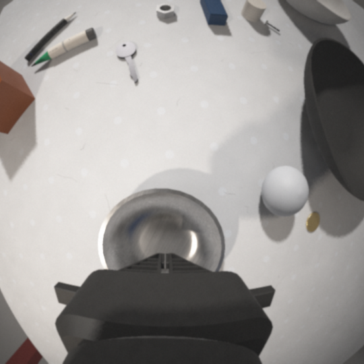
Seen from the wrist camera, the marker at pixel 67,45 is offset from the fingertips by 4 in to the left.
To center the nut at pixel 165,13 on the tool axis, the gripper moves 0 in to the right and 9 in up.
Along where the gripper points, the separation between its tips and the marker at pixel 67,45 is 1 in.
